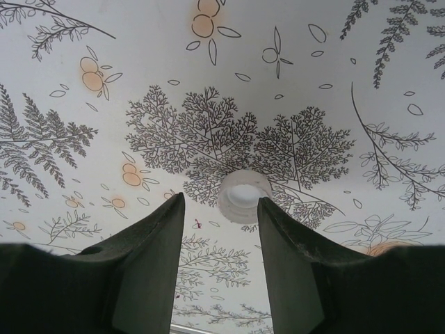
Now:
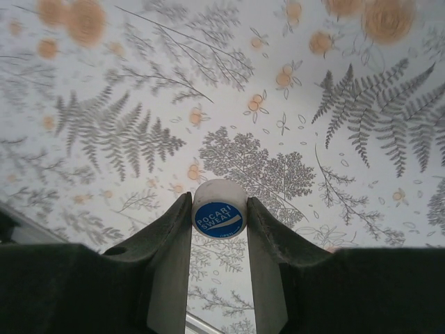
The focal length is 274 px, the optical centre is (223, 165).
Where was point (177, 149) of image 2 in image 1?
[87, 143]
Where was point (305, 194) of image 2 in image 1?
[336, 176]
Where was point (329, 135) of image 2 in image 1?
[382, 57]
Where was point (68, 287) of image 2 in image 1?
on the gripper
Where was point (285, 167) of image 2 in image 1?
[293, 138]
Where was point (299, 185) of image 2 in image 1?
[323, 164]
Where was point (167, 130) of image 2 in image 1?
[53, 114]
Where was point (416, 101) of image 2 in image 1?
out of view
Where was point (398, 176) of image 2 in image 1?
out of view
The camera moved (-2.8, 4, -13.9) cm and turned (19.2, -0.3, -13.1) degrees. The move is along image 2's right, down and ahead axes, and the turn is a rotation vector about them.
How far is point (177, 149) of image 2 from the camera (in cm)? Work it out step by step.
Same point in image 1: (87, 143)
Lens distortion: small
Without the rotation = (87, 143) rotated by (-19.2, 0.3, 13.1) degrees = (85, 204)
Parallax in x = 85 − 177 = -92 px
Pixels from centre = 85 − 223 = -138 px
Depth = (focal length × move right − pixels from centre × move ahead) ÷ parallax = (274 × (-2.8) − (-138) × (-13.9)) ÷ (-92) = (-767.2 − 1918.2) ÷ (-92) = -2685.4 ÷ (-92) = 29.2 cm
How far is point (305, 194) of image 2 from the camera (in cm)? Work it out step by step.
Same point in image 1: (336, 176)
Lens distortion: small
Without the rotation = (336, 176) rotated by (-19.2, 0.3, 13.1) degrees = (331, 301)
Parallax in y = 301 − 194 = 107 px
Pixels from centre = 301 − 165 = 136 px
Depth = (focal length × move down − pixels from centre × move ahead) ÷ parallax = (274 × 4 − 136 × (-13.9)) ÷ 107 = (1096 − (-1890.4)) ÷ 107 = 2986.4 ÷ 107 = 27.9 cm
